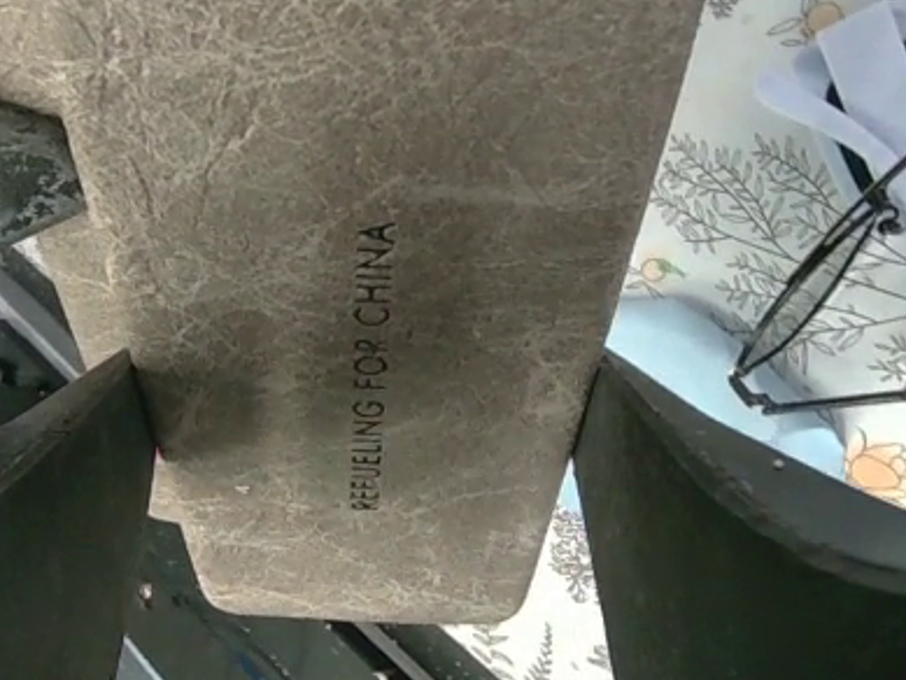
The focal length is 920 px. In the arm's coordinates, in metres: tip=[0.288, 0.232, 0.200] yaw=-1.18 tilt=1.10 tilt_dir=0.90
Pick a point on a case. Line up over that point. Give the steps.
Case: at (362, 82)
Going straight down, the gripper lands at: (359, 373)
Gap right in the image: about 0.040 m
Gap up in the image: about 0.036 m
Image right, in the arm's axes = (cos(yaw), sin(yaw)) = (cos(-1.18), sin(-1.18)) = (0.381, -0.925)
Image up, in the arm's axes = (-sin(yaw), cos(yaw)) = (0.925, 0.381)
Move = gap right * image right + gap up * image up = 0.040 * (0.381, -0.925) + 0.036 * (0.925, 0.381) = (0.049, -0.023) m
Target = tip + move = (0.288, 0.232) + (0.049, -0.023) = (0.337, 0.209) m
Length of the move = sqrt(0.049^2 + (-0.023)^2) = 0.054 m
Lined up already (within 0.02 m)? 0.054 >= 0.02, so no
